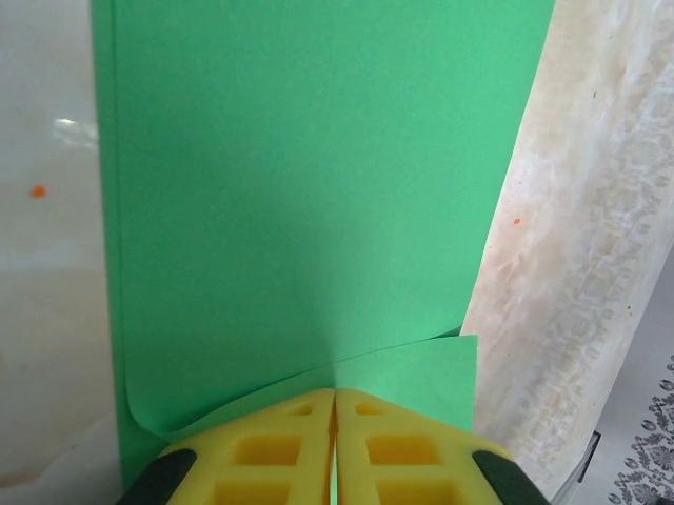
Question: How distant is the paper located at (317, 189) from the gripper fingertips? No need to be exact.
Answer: I'd put it at 2 inches.

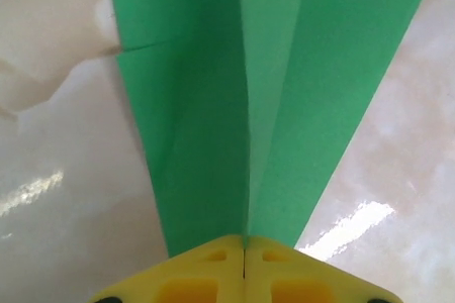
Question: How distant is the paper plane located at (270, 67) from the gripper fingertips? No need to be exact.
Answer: I'd put it at 2 inches.

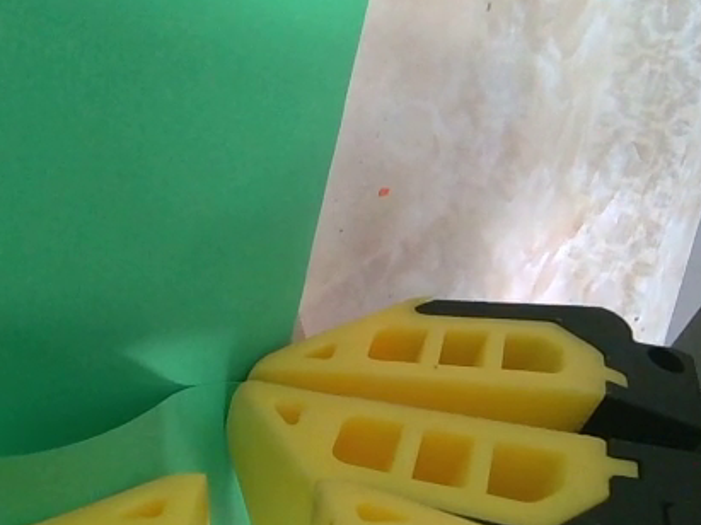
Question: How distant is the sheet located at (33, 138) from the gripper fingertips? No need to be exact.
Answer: I'd put it at 2 inches.

